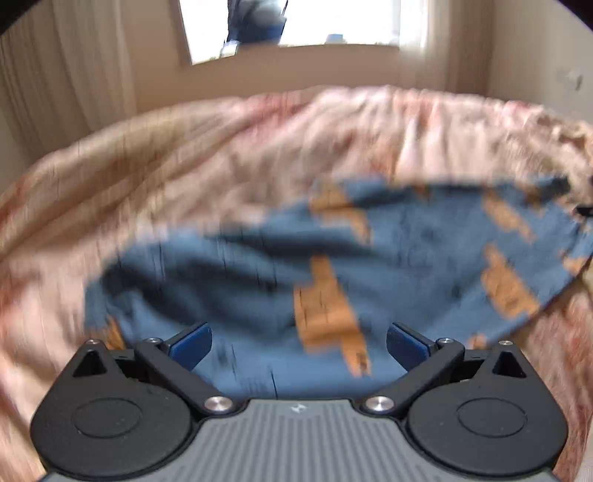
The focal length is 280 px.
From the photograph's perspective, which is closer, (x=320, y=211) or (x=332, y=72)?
(x=320, y=211)

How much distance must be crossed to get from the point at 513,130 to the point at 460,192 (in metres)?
0.305

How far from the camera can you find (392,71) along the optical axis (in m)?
1.331

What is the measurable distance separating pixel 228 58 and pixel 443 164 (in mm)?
1442

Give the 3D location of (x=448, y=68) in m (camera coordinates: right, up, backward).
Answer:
(0.887, 1.131, -1.179)

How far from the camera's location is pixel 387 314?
0.199m

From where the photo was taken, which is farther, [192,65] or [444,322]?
[192,65]

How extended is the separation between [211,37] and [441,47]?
1.388 m

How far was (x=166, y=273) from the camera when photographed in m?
0.201

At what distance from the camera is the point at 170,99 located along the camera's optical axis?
128.6cm

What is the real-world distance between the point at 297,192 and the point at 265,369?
0.640 feet

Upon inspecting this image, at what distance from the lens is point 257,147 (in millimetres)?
336

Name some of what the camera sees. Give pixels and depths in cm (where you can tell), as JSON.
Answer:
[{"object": "bright window", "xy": [289, 26]}, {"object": "rumpled pink-and-cream patterned bedspread", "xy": [185, 167], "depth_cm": 33.0}]

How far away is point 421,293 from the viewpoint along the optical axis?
20.8 centimetres

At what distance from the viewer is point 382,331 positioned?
192 millimetres

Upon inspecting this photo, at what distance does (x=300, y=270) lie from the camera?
224mm

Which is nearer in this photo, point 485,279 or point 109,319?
point 109,319

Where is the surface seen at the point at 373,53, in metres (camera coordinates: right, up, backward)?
(0.431, 1.201, -1.252)
